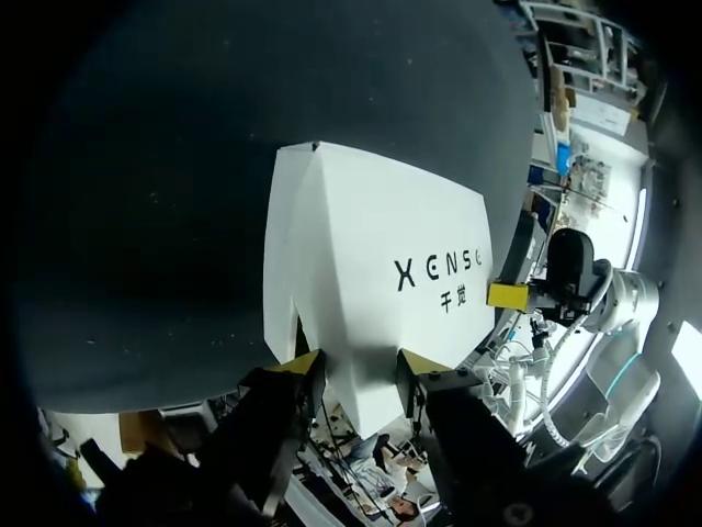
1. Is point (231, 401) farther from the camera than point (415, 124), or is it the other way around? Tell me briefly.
Probably point (231, 401).
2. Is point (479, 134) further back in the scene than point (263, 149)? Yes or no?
Yes
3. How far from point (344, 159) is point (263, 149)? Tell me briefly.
approx 5.7 centimeters
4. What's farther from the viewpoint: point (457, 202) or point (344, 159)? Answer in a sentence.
Point (457, 202) is farther.
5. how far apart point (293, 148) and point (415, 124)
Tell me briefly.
Close to 13.4 centimeters.
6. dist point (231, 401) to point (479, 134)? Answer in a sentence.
It's about 123.7 centimeters.
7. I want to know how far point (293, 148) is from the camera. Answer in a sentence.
It's 10.0 centimeters away.
